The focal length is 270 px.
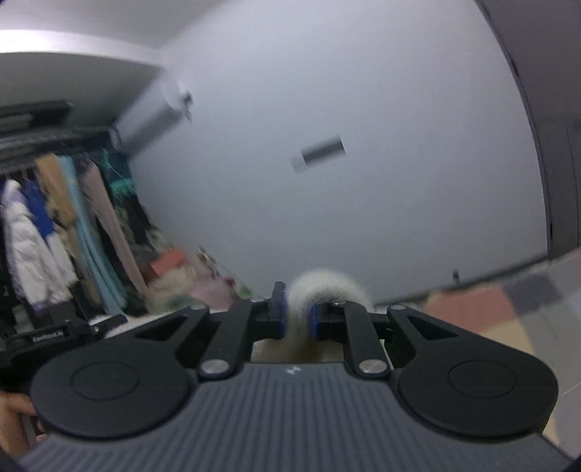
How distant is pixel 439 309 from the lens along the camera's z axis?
60.8 centimetres

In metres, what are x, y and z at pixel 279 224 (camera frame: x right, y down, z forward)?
(-0.117, -0.008, 1.895)

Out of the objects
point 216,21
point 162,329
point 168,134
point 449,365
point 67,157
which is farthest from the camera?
point 168,134

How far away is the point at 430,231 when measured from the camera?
1.521m

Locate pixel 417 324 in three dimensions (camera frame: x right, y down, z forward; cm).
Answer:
(4.0, 3.3, 8.0)

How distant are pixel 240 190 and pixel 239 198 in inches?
2.23

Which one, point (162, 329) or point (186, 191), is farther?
point (186, 191)

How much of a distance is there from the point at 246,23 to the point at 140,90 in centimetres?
105.9

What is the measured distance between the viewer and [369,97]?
1.448m

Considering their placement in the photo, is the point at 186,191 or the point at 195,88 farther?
the point at 186,191

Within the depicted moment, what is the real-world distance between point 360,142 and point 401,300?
42.19 inches

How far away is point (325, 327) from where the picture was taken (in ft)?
0.304

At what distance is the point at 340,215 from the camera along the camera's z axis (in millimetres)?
1716

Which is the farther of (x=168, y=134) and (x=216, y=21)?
(x=168, y=134)

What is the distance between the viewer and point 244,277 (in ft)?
6.981

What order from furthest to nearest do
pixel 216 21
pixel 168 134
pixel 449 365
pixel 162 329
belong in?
pixel 168 134
pixel 216 21
pixel 162 329
pixel 449 365

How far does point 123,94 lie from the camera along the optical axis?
1.728 m

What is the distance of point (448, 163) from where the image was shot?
1.376 m

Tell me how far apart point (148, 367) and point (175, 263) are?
230.4 cm

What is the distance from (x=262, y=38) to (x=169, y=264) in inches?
73.86

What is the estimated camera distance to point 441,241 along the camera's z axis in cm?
151.3

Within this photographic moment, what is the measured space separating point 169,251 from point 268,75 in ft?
5.239

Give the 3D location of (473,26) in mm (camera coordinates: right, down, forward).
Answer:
(1076, -1210, 1031)
